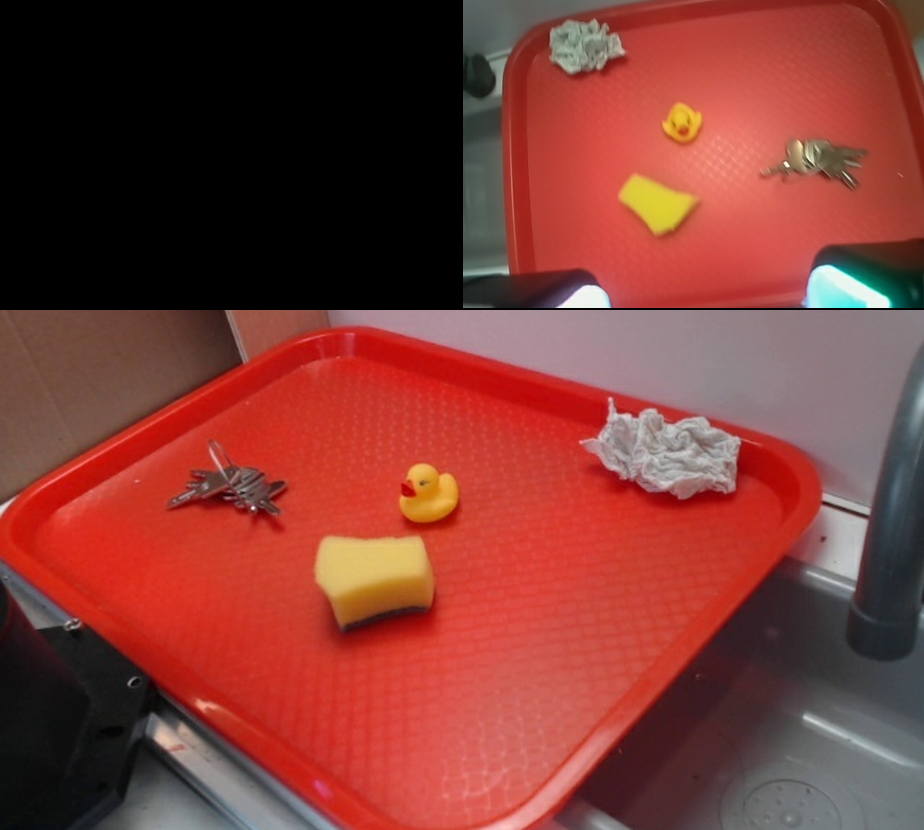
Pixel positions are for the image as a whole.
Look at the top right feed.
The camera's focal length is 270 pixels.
Measured point to point, the crumpled grey-white paper wad @ column 584, row 46 and the bright red plastic tray @ column 791, row 71 are 193 mm apart.
The width of the glossy yellow rubber duck @ column 681, row 120 is 31 mm.
The z-distance from the camera to the bright red plastic tray @ column 791, row 71 is 259 mm.
The real-world width of the crumpled grey-white paper wad @ column 584, row 46 is close to 46 mm.
